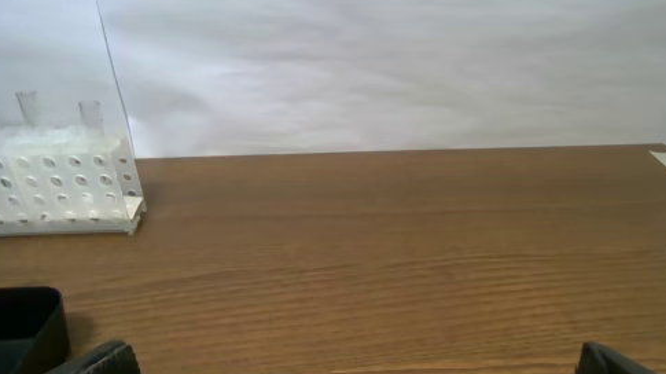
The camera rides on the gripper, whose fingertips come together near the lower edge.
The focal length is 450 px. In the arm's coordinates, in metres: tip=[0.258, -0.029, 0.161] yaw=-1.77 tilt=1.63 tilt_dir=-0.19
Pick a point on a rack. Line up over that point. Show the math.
Rack: at (35, 186)
Going straight down, the gripper lands: below the picture
Gap right in the picture ~ -0.321 m
Gap up in the picture ~ 0.287 m
Picture right, in the arm's axes = (cos(yaw), sin(yaw)) = (cos(-1.77), sin(-1.77)) = (-0.198, -0.980)
Picture up, in the arm's axes = (-sin(yaw), cos(yaw)) = (0.980, -0.198)
Move = gap right * picture right + gap up * picture up = -0.321 * (-0.198, -0.980) + 0.287 * (0.980, -0.198) = (0.345, 0.258) m
Goal = tip + move = (0.258, -0.029) + (0.345, 0.258) = (0.603, 0.229) m
Length of the move = sqrt(0.345**2 + 0.258**2) = 0.431 m
Lined up already (within 0.02 m)? 0.431 >= 0.02, so no
